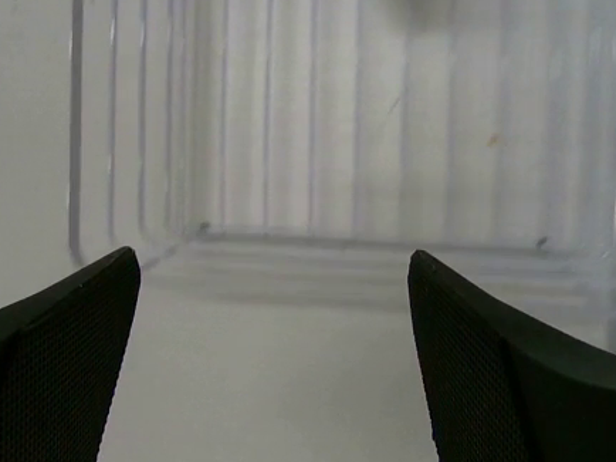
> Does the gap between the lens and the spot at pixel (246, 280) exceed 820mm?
No.
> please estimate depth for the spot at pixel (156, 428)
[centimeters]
I'd say 43.3cm.
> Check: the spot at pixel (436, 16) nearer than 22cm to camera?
No.
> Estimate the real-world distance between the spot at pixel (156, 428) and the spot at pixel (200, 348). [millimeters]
My estimate is 74mm.
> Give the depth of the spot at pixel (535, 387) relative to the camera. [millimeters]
It's roughly 72mm from the lens.
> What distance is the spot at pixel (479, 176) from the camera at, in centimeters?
It's roughly 37.4cm from the lens.
